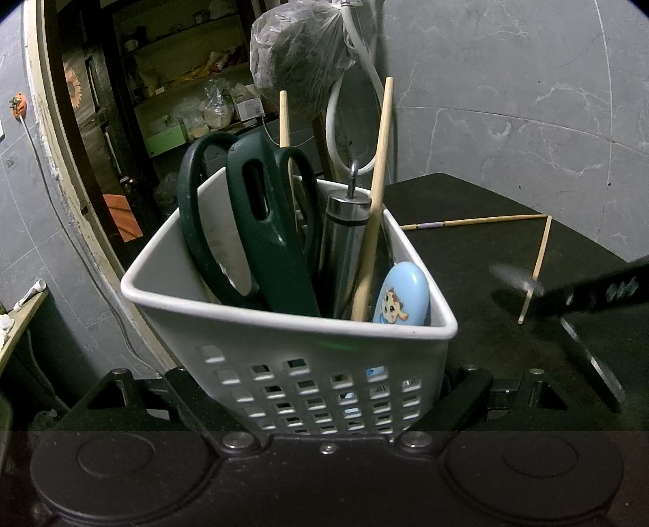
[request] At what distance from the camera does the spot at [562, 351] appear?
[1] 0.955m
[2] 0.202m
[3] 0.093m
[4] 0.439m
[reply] 2
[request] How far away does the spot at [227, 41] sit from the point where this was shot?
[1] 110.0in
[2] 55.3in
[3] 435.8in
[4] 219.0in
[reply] 2
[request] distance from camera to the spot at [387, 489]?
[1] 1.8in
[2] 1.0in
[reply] 1
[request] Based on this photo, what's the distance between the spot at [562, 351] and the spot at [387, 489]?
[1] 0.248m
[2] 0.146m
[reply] 1
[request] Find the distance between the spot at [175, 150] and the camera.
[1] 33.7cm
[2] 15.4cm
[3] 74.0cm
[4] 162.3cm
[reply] 4
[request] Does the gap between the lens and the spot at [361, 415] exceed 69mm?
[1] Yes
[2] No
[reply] 1
